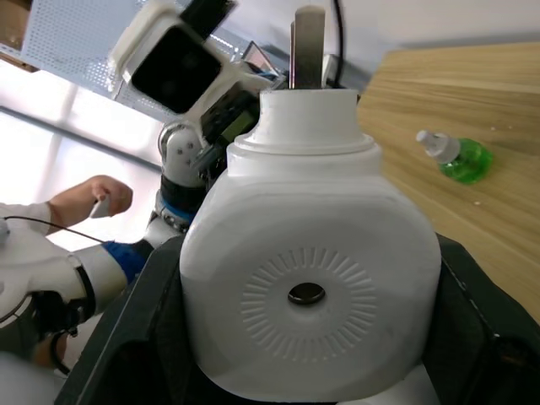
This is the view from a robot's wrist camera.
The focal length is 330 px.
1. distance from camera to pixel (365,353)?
74 millimetres
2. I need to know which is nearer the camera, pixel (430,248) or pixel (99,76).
Pixel (430,248)
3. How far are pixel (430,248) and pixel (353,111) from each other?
33 millimetres
